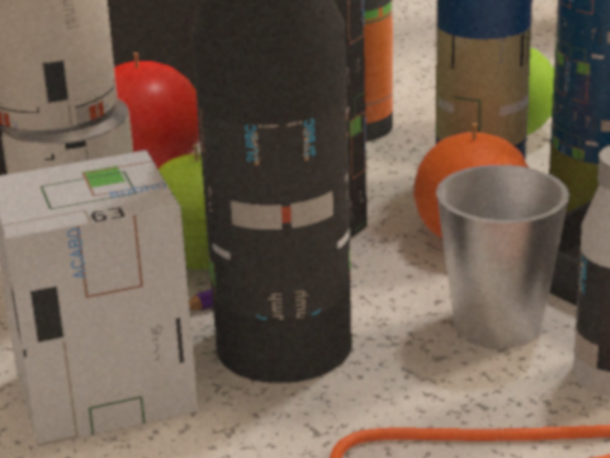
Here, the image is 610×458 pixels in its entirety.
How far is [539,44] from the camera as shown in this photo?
1173 mm

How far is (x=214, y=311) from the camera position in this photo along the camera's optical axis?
753mm

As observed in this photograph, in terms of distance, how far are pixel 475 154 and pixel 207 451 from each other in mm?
258

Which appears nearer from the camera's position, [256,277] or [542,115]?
[256,277]

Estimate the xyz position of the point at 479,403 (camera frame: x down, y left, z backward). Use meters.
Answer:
(0.090, -0.090, -0.721)

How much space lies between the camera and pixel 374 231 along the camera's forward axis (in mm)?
891

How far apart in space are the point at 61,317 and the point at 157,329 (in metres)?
0.050

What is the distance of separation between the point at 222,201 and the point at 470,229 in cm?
13.1

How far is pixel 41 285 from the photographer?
2.165 feet

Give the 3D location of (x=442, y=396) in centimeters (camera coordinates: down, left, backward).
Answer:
(8.7, -7.1, -72.7)

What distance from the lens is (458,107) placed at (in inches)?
35.04

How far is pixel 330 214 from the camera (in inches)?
27.93

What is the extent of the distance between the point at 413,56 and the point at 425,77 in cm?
4.8

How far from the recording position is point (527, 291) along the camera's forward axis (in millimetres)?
746

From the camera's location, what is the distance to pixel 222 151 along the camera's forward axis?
27.13 inches

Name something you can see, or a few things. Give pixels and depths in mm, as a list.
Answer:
- box [95,296]: 672 mm
